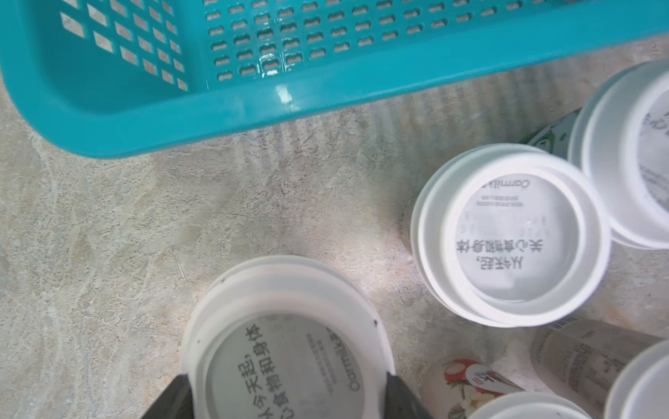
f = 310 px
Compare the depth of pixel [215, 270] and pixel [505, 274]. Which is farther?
pixel [215, 270]
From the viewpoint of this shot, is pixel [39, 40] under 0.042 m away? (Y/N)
N.
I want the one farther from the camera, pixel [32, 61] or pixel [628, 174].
pixel [628, 174]
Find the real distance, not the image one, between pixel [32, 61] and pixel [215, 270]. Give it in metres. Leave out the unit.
0.134
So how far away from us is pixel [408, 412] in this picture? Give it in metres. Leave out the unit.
0.079
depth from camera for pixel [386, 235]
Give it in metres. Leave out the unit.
0.199
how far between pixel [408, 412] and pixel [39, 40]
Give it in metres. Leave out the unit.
0.149
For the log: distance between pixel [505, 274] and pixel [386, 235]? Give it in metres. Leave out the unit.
0.072
